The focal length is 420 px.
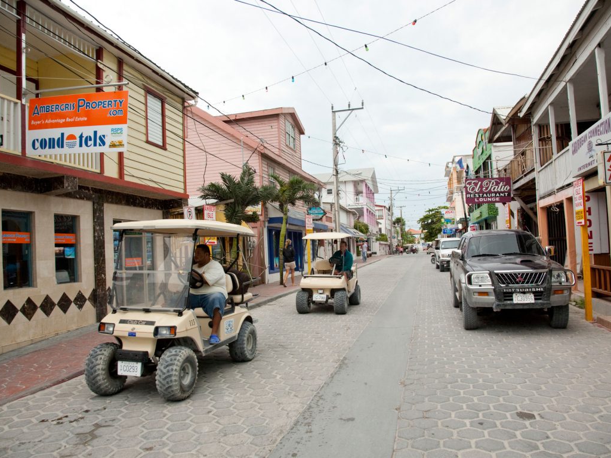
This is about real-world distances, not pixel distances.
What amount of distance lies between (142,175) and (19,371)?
613cm

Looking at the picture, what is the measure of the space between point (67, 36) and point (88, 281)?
5386 millimetres

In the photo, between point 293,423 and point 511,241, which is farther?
point 511,241

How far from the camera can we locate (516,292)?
7.50 m

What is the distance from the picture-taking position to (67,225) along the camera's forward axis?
30.2 feet

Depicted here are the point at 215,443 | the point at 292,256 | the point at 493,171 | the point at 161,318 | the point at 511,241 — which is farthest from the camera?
the point at 493,171

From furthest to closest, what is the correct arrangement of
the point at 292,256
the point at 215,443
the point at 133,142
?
the point at 292,256, the point at 133,142, the point at 215,443

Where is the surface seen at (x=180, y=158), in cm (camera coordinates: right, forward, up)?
(-391, 1322, 221)

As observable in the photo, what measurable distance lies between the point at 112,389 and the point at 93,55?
324 inches

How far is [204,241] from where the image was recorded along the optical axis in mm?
8287

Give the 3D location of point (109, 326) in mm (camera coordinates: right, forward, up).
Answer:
(-2333, 5034, -1160)

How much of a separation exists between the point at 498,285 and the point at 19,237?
29.2 ft

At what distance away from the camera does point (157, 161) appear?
12.0 metres

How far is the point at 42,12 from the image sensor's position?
833 centimetres

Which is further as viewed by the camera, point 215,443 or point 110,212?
point 110,212

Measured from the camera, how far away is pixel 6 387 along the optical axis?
5.53 meters

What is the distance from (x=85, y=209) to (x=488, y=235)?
906 centimetres

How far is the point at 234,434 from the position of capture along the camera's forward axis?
396 centimetres

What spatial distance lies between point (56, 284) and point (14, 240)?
1237 millimetres

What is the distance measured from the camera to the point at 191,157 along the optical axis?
21.2 metres

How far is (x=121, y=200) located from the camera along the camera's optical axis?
10.7 m

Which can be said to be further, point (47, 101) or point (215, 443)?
point (47, 101)

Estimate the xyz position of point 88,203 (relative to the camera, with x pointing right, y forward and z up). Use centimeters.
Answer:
(-493, 961, 59)
